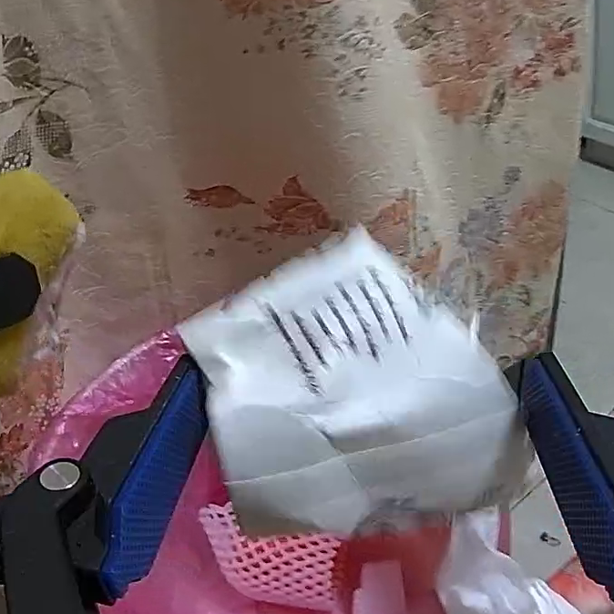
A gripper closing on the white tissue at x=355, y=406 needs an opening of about 2.2 inches.
